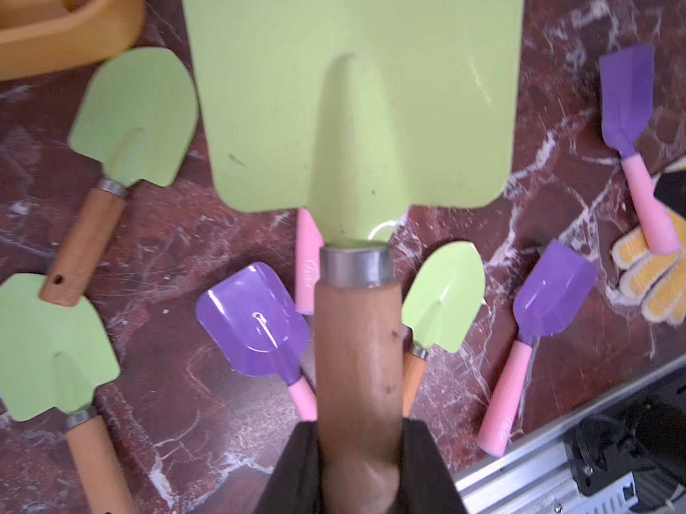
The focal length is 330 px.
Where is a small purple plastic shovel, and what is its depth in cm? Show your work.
Pixel: (557, 287)
Edge pixels: (478, 432), (575, 252)
Size in pixels = √((575 − 478)² + (432 − 252)²) = 204 px
Physical size ≈ 19.4 cm
Distance = focal length × physical size / size in pixels = 330 × 19.4 / 204 = 31.4 cm
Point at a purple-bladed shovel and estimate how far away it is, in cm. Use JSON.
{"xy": [626, 66], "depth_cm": 34.0}
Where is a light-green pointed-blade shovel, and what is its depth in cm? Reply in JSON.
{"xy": [46, 355], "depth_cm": 25.3}
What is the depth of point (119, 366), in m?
0.267
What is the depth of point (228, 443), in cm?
28.7
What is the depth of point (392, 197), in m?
0.081
